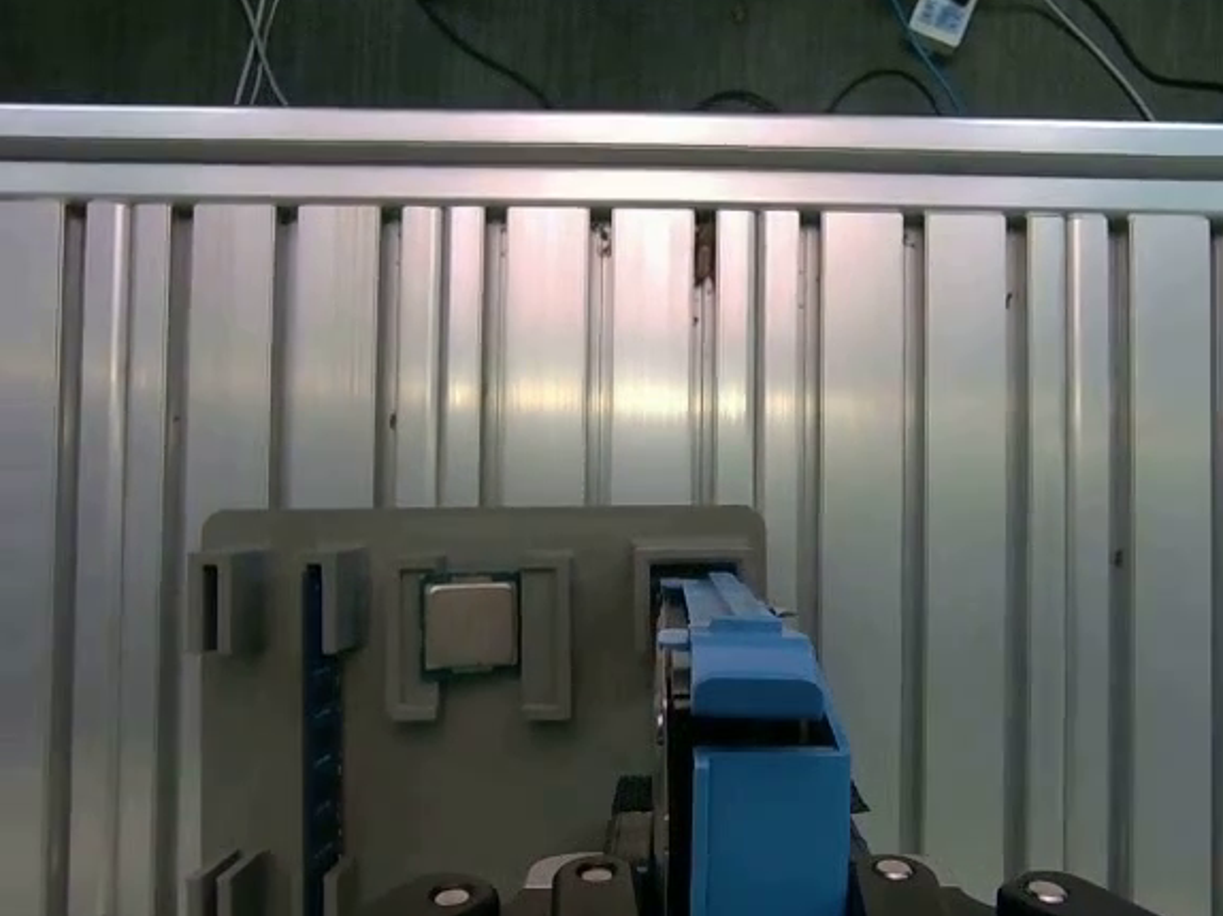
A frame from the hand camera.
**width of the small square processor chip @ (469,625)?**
3.2 centimetres

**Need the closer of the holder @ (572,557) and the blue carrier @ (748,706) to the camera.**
the blue carrier

